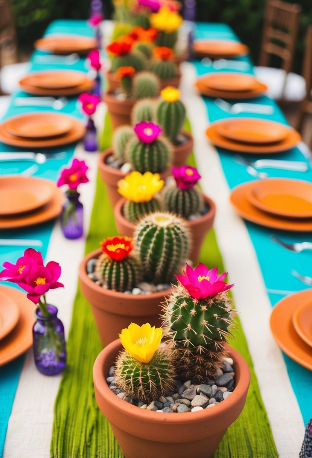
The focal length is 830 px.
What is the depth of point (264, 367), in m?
1.41
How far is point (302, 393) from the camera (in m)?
1.36
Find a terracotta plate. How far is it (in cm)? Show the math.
Location: (250, 147)
Edges: (207, 137), (295, 145)
Size in the image = √((295 − 207)² + (145 − 137)²) = 88 px
Actual size ≈ 22.4 cm
Depth = focal length × actual size ÷ size in the image = 830 × 22.4 ÷ 88 = 211.3 cm
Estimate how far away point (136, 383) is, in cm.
121.7
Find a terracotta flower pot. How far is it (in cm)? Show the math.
Location: (192, 226)
Edges: (116, 220), (209, 229)
Size in the image = √((209 − 116)² + (229 − 220)²) = 93 px
Actual size ≈ 18.1 cm
Depth = focal length × actual size ÷ size in the image = 830 × 18.1 ÷ 93 = 161.5 cm
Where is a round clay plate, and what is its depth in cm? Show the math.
Location: (252, 130)
Edges: (216, 127), (288, 133)
Size in the image = √((288 − 216)² + (133 − 127)²) = 72 px
Actual size ≈ 19.1 cm
Depth = focal length × actual size ÷ size in the image = 830 × 19.1 ÷ 72 = 220.2 cm
